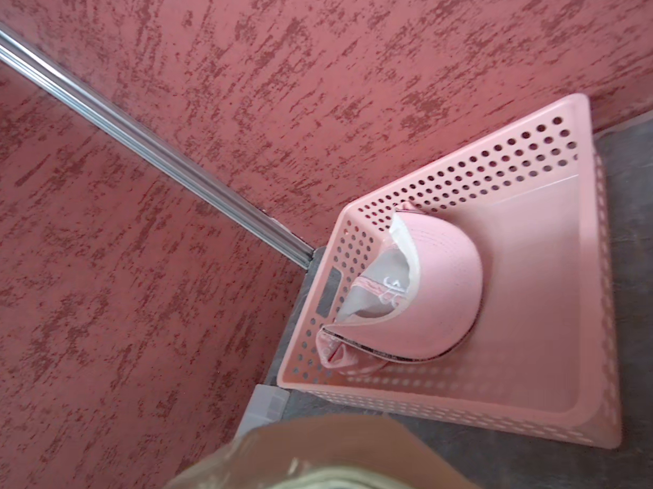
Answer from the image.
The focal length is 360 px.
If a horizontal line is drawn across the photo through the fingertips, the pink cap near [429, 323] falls above it.
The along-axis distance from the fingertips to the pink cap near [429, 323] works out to 9.5in.
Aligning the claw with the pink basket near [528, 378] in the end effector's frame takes 5.1in to the right and 5.3in down.
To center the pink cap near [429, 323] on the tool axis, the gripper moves 2.5in to the right and 6.0in down.
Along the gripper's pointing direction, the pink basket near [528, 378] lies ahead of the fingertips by 6.0in.
